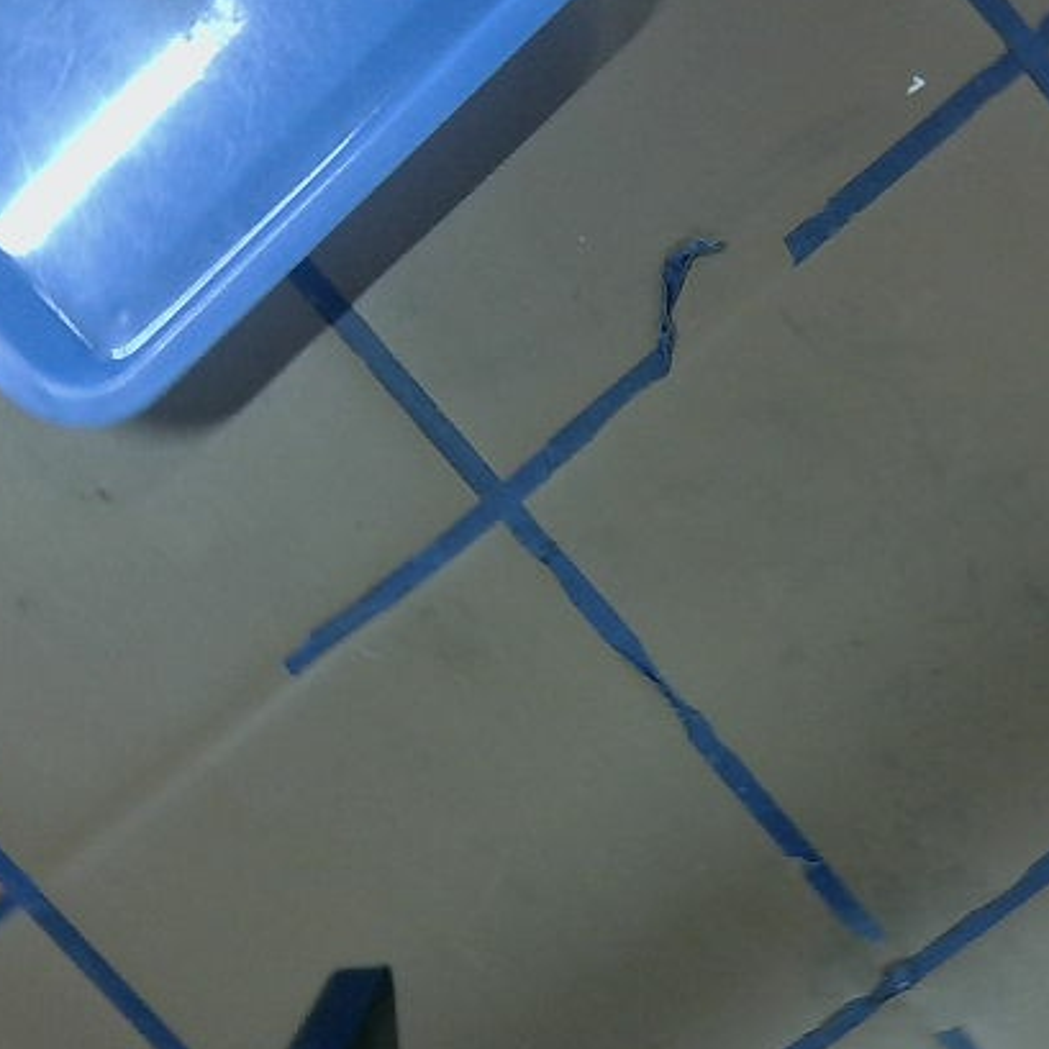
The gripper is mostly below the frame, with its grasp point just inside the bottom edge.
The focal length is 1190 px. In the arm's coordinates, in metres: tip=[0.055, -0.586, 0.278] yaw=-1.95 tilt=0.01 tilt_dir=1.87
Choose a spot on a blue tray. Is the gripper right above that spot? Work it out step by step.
Blue tray: at (98, 139)
Where the gripper would land: (704, 648)
Error right in the picture ≈ -0.208 m
Error up in the picture ≈ 0.183 m
Picture right, in the arm's axes = (cos(yaw), sin(yaw)) = (cos(-1.95), sin(-1.95)) = (-0.370, -0.929)
Picture up, in the arm's axes = (-sin(yaw), cos(yaw)) = (0.929, -0.370)
Move = error right × picture right + error up × picture up = -0.208 × (-0.370, -0.929) + 0.183 × (0.929, -0.370) = (0.247, 0.126) m
Goal = tip + move = (0.055, -0.586) + (0.247, 0.126) = (0.302, -0.460) m
Length of the move = √(0.247² + 0.126²) = 0.277 m
Lined up (within 0.02 m)? 0.277 ≥ 0.02, so no
